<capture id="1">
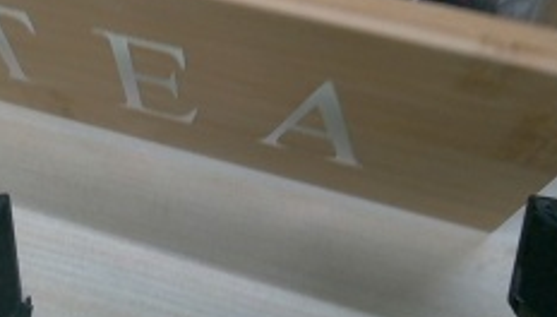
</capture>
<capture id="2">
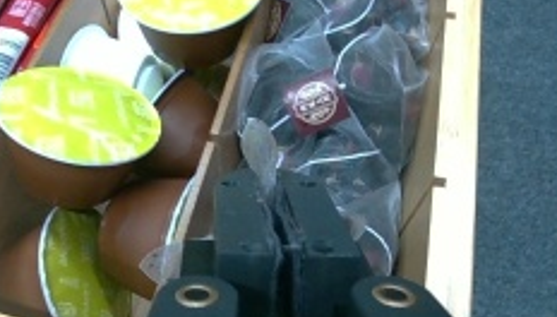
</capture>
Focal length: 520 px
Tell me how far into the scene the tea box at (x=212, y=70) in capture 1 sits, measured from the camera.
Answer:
143 millimeters
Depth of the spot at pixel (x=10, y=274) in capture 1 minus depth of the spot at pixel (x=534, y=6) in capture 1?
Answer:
-63 millimeters
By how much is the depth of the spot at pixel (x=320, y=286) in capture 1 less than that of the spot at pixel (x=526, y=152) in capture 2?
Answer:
886 millimeters
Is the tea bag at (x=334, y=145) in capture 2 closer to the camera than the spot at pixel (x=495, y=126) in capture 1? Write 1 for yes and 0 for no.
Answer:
0
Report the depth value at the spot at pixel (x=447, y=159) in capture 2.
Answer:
164 millimeters
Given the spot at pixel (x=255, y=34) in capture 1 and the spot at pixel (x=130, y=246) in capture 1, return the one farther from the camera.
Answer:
the spot at pixel (x=130, y=246) in capture 1
